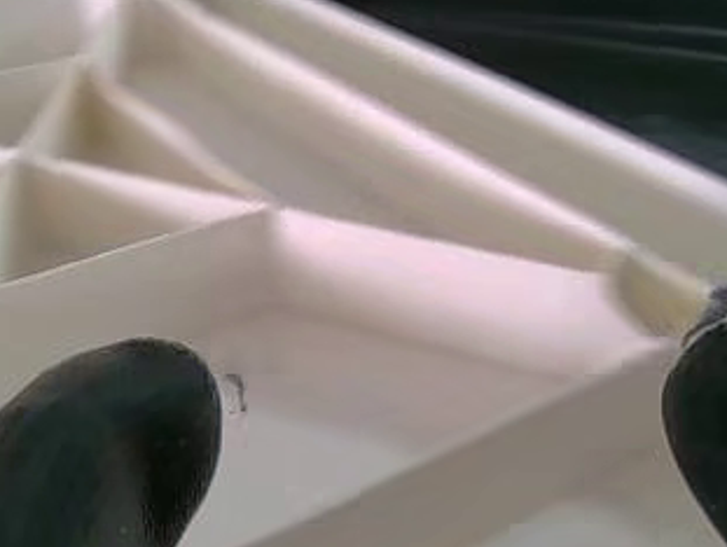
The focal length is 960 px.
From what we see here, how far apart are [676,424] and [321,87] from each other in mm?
277

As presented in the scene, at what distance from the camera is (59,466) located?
0.231ft

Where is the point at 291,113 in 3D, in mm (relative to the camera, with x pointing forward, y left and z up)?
(371, 28, 61)

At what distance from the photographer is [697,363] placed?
95 millimetres

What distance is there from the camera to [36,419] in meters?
0.07

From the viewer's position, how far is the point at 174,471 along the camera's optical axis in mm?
87

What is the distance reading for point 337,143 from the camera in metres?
0.34

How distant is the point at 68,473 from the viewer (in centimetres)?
7.1

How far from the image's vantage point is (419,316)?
0.25m

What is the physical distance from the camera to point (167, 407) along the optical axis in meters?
0.09

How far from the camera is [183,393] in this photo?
0.09 meters

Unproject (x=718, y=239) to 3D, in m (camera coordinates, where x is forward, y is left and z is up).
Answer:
(0.265, -0.099, 0.009)

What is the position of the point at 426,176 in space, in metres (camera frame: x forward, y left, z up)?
(0.310, -0.021, 0.031)
